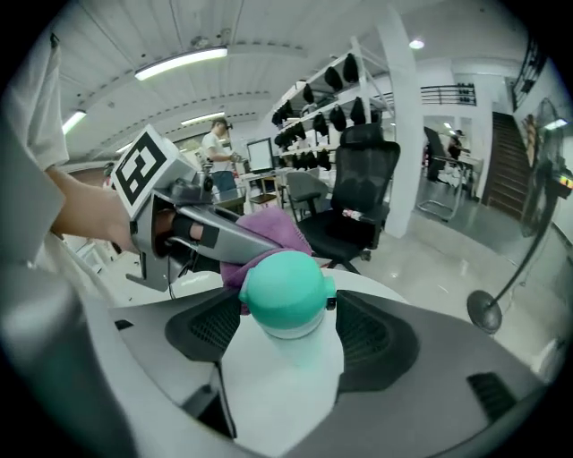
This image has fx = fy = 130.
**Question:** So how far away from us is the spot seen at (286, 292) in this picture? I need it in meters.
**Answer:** approx. 0.08 metres

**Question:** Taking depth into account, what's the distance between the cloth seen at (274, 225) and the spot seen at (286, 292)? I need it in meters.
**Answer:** approx. 0.08 metres

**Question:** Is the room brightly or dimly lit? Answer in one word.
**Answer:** Brightly

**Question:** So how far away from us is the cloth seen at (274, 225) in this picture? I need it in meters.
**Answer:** approx. 0.15 metres

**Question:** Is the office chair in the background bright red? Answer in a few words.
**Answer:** No, it is black

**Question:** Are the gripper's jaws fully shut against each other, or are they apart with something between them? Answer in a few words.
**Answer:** Apart, around a teal object

